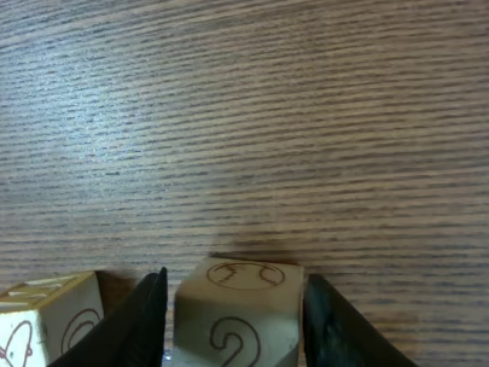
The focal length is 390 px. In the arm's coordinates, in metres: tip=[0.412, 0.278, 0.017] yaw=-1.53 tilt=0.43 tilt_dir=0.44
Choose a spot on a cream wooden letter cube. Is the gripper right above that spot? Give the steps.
Cream wooden letter cube: pixel (237, 299)
Going straight down, the gripper lands at: (234, 292)
Gap right in the picture ≈ 0.002 m
Gap up in the picture ≈ 0.001 m
Picture right, in the arm's axes = (cos(yaw), sin(yaw)) = (cos(-1.53), sin(-1.53)) = (0.041, -0.999)
Picture up, in the arm's axes = (-sin(yaw), cos(yaw)) = (0.999, 0.041)
Move = gap right × picture right + gap up × picture up = 0.002 × (0.041, -0.999) + 0.001 × (0.999, 0.041) = (0.001, -0.002) m
Target = tip + move = (0.412, 0.278) + (0.001, -0.002) = (0.413, 0.276) m
Length of the move = √(0.001² + (-0.002)²) = 0.002 m
Lined up (within 0.02 m)? 0.002 < 0.02, so yes
